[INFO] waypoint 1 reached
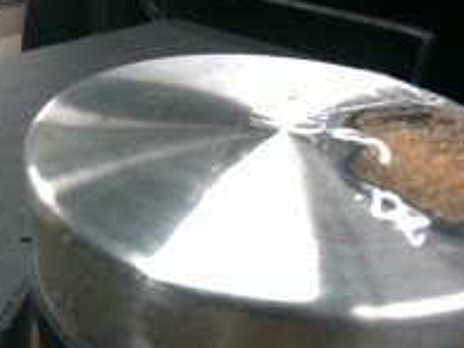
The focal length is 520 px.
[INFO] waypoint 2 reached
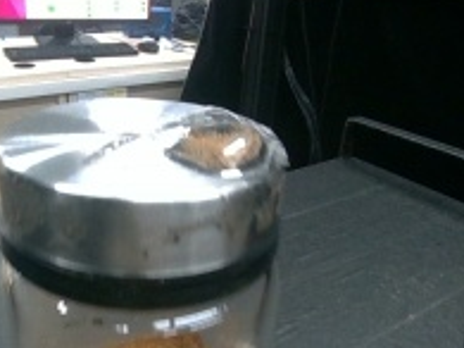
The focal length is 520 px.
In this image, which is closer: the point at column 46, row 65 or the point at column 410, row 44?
The point at column 410, row 44, it seems.
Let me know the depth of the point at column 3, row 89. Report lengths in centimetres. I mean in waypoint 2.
The point at column 3, row 89 sits about 145.7 centimetres away.
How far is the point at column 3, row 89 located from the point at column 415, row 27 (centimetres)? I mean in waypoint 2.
Roughly 109.5 centimetres.
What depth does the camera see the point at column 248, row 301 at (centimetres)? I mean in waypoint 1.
Close to 4.8 centimetres.
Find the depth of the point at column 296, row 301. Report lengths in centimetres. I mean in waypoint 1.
Approximately 4.8 centimetres.
